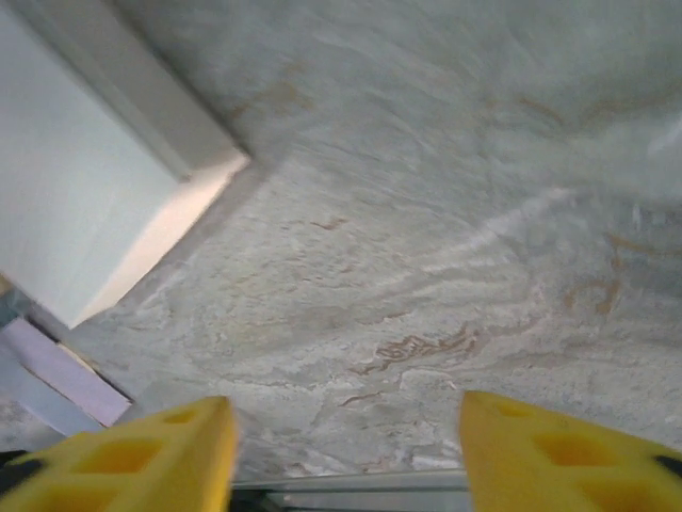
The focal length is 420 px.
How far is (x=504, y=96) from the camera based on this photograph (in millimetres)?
104

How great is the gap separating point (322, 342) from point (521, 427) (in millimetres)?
142

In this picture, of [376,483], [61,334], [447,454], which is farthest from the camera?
[61,334]

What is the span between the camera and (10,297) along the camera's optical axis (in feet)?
1.276

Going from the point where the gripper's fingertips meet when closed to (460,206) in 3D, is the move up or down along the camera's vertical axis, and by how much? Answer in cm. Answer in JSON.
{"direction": "up", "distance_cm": 5.1}

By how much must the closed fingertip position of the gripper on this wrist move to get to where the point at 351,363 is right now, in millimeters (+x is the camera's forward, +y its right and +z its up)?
(115, 3, -18)

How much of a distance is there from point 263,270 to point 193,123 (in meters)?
0.074

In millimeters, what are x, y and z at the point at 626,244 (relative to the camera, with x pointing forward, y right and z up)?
(114, 78, 3)

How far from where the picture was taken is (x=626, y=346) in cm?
13.4

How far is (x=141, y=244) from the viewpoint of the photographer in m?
0.175

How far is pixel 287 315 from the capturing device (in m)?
0.206

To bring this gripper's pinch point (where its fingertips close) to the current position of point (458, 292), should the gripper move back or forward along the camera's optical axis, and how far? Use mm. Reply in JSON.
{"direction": "forward", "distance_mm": 57}

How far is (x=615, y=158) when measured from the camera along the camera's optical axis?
102mm

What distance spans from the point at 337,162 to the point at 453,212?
4.1 cm

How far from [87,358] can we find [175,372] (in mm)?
143

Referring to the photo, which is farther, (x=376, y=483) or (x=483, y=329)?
(x=376, y=483)

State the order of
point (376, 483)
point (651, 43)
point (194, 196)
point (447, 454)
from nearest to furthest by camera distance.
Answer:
1. point (651, 43)
2. point (194, 196)
3. point (447, 454)
4. point (376, 483)

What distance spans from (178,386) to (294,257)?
0.224 metres

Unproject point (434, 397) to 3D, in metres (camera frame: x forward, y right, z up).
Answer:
(0.196, 0.043, -0.066)

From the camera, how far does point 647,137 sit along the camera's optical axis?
3.79 inches

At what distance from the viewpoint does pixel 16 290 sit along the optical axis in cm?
36.8

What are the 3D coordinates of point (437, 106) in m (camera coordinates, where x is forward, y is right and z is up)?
(0.113, 0.026, 0.041)

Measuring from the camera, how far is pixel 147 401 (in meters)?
0.405

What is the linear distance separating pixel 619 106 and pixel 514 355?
0.096 meters

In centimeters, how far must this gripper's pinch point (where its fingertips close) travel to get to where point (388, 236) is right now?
7.1

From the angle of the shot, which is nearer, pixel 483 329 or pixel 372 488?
pixel 483 329

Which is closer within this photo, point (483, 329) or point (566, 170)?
point (566, 170)
